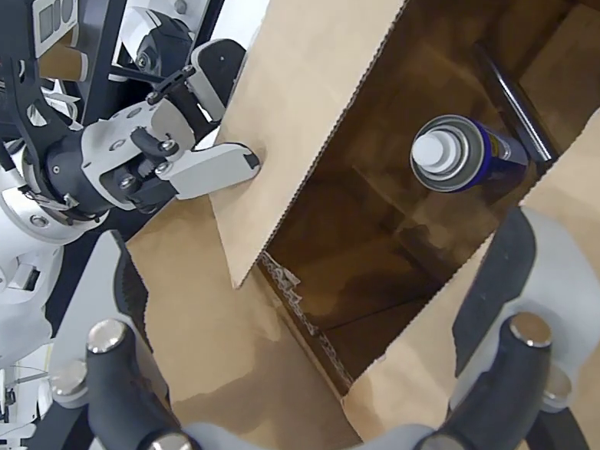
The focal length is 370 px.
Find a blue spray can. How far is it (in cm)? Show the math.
Position in the image: (450, 156)
Edge pixels: (470, 118), (470, 188)
Apparent span = 188 - 118 = 70 px
Physical span ≈ 3.6 cm
Depth = focal length · physical span / apparent span = 370 · 3.6 / 70 = 19.0 cm
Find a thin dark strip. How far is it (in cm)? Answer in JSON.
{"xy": [512, 105], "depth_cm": 26.2}
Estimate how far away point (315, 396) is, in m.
0.188
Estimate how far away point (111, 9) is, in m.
0.628
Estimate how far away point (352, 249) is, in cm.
28.7
